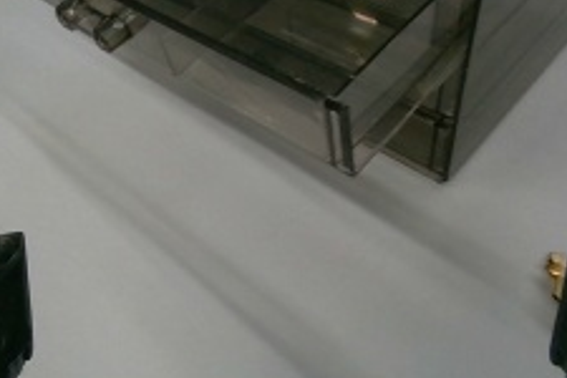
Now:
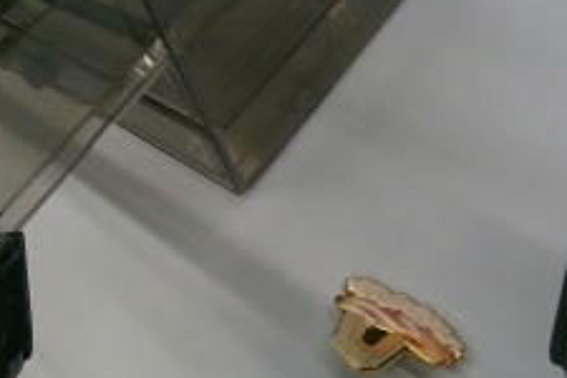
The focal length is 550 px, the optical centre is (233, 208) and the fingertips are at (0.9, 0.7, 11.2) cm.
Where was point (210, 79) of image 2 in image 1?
[471, 80]
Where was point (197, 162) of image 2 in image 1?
[408, 154]
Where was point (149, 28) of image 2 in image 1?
[449, 34]
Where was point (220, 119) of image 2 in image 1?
[464, 114]
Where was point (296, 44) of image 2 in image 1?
[513, 64]
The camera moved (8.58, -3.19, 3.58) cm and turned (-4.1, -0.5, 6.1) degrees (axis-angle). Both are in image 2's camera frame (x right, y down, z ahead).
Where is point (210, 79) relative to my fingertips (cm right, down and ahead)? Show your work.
Same point in image 1: (471, 80)
Lens distortion: small
With the camera's turn undone = (471, 80) rotated by (4.1, 0.5, -6.1) degrees = (464, 12)
Parallax in x = 464 - 210 = 254 px
Pixels from centre = 464 - 233 = 231 px
Depth = (focal length * move right - pixels from centre * move ahead) / parallax = (550 * 8.58 - 231 * 3.58) / 254 = (4719 - 826.98) / 254 = 3892.02 / 254 = 15.3 cm
Right of the camera = (x - centre x) * depth / focal length = (210 - 233) * 15.3 / 550 = -0.6 cm
Down from the camera = (y - centre y) * depth / focal length = (79 - 208) * 15.3 / 550 = -3.6 cm
From the fingertips = (right, down, depth) - fingertips = (-0.6, -3.6, 15.3) - (0.9, 0.7, 11.2) = (-1.5, -4.3, 4.1) cm
Between the fingers? no
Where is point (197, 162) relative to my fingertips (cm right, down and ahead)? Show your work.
Same point in image 1: (408, 154)
Lens distortion: small
With the camera's turn undone = (408, 154) rotated by (4.1, 0.5, -6.1) degrees = (406, 95)
Parallax in x = 406 - 197 = 209 px
Pixels from centre = 406 - 233 = 173 px
Depth = (focal length * move right - pixels from centre * move ahead) / parallax = (550 * 8.58 - 173 * 3.58) / 209 = (4719 - 619.34) / 209 = 4099.66 / 209 = 19.6 cm
Right of the camera = (x - centre x) * depth / focal length = (197 - 233) * 19.6 / 550 = -1.3 cm
Down from the camera = (y - centre y) * depth / focal length = (162 - 208) * 19.6 / 550 = -1.6 cm
From the fingertips = (right, down, depth) - fingertips = (-1.3, -1.6, 19.6) - (0.9, 0.7, 11.2) = (-2.2, -2.3, 8.4) cm
Between the fingers? no
